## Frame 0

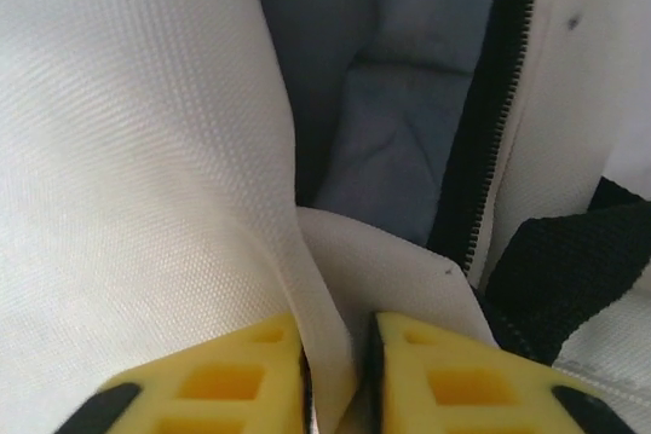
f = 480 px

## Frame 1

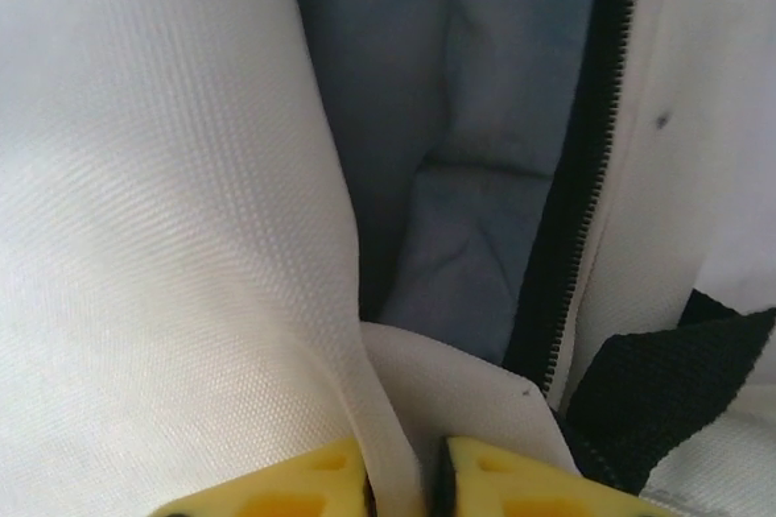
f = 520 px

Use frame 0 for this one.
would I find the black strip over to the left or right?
right

